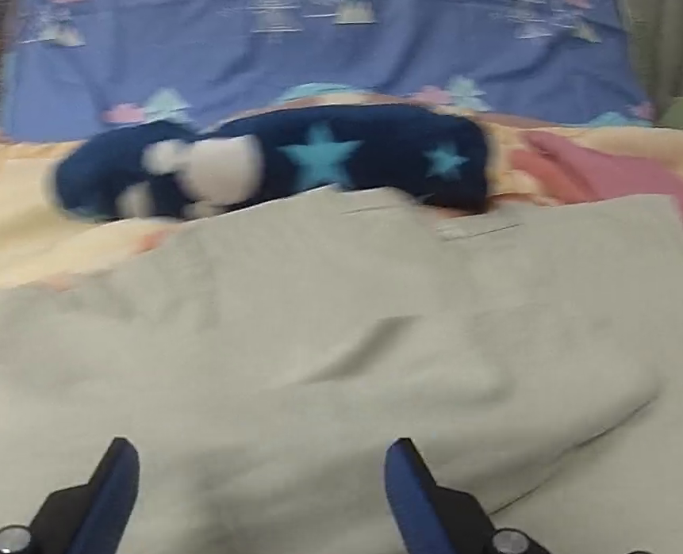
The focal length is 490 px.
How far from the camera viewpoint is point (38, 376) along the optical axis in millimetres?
188

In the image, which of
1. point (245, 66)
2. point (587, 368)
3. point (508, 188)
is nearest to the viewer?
point (587, 368)

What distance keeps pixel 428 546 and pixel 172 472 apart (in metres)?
0.11

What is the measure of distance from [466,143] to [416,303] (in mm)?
161

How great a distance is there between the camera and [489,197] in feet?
1.25

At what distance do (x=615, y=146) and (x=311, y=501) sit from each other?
2.195 ft

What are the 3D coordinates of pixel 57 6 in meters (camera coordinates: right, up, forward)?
(-0.539, 0.570, 0.754)

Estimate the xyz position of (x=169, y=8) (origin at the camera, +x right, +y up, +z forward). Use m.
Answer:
(-0.311, 0.537, 0.810)

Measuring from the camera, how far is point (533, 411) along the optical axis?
0.21m

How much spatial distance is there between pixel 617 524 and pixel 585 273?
183 mm

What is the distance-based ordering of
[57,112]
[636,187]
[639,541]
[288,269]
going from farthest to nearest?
[57,112] → [636,187] → [288,269] → [639,541]

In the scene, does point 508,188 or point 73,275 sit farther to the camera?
point 508,188

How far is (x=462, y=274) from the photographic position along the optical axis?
28.3 centimetres

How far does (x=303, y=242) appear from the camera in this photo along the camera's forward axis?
29.5 cm

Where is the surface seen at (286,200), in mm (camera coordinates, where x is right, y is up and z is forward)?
(-36, 51, 324)

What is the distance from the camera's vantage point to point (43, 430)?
0.16 meters

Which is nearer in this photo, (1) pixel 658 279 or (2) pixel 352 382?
(2) pixel 352 382

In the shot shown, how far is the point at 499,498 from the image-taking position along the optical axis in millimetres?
168

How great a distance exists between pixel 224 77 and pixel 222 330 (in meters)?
0.76

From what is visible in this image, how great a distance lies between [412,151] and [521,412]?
21.4 cm

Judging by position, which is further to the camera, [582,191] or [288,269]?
[582,191]

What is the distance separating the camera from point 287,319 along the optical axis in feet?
0.79

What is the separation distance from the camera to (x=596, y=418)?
0.20 m
